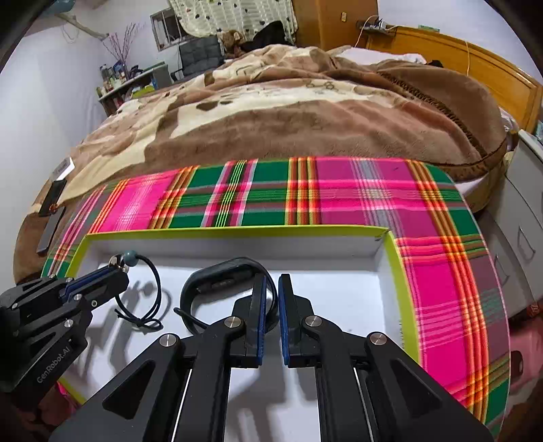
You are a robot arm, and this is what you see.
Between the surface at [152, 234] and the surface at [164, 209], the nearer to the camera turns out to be the surface at [152, 234].
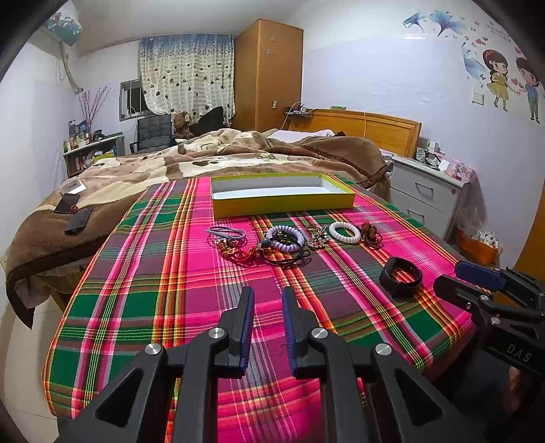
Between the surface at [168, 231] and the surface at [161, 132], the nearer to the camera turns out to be the surface at [168, 231].
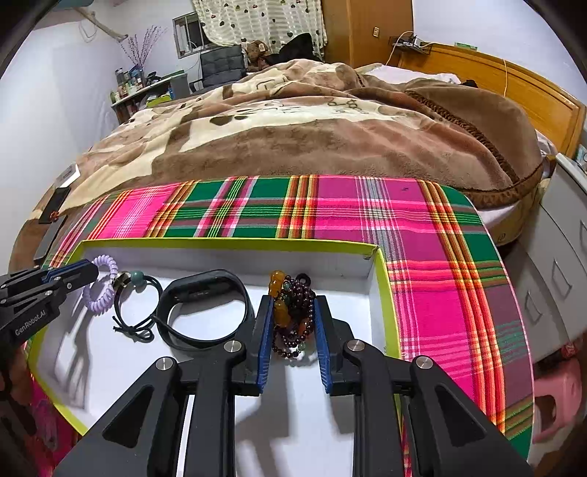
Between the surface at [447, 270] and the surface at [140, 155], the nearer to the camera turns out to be the surface at [447, 270].
